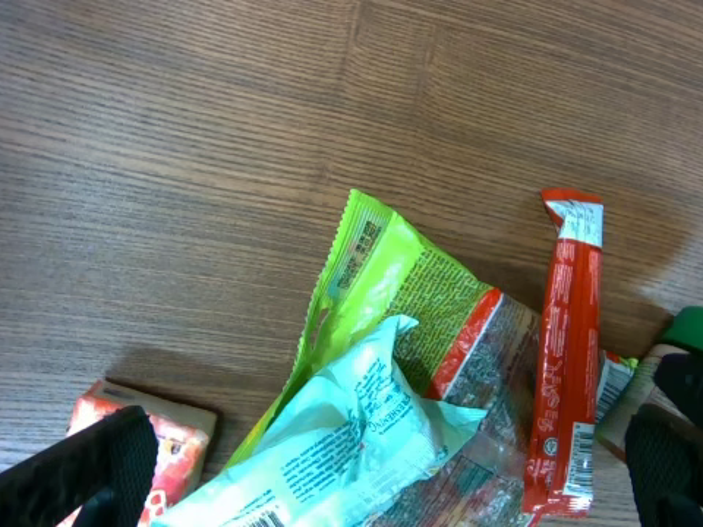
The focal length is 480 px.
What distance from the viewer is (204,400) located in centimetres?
22.2

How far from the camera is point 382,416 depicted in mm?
176

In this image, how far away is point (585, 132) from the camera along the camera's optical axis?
0.768 feet

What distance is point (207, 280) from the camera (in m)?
0.22

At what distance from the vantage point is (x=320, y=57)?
0.704ft

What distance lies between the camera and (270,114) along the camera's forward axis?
214mm

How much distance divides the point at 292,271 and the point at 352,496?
0.10 meters

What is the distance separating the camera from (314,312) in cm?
20.4

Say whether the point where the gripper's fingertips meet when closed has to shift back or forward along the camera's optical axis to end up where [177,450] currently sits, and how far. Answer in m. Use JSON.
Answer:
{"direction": "forward", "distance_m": 0.097}

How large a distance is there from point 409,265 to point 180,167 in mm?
108

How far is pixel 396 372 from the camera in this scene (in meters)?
0.18

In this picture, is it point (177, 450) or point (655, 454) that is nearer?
point (655, 454)

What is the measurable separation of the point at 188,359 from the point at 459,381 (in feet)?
0.41

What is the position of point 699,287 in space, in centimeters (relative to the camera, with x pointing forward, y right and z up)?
(25.2, 19.7, -1.4)

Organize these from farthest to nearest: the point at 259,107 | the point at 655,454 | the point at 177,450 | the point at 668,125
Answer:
1. the point at 668,125
2. the point at 259,107
3. the point at 177,450
4. the point at 655,454

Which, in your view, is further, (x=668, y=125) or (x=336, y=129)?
(x=668, y=125)

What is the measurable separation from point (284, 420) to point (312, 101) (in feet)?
0.45

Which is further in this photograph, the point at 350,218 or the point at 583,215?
the point at 583,215

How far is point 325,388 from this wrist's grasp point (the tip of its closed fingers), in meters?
0.10

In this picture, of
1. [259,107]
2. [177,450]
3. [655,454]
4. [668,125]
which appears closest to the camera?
[655,454]

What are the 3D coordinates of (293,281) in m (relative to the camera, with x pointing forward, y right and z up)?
(0.222, -0.026, -0.008)

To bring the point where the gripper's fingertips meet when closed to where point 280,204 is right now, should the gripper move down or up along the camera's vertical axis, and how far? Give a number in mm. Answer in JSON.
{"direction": "up", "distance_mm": 61}

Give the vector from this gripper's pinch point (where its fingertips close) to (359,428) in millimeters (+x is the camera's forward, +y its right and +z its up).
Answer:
(86, -4, -29)

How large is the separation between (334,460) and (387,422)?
0.03m

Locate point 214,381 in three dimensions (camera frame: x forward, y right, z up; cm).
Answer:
(22.2, -6.2, -5.4)

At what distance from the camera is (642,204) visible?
0.795 ft
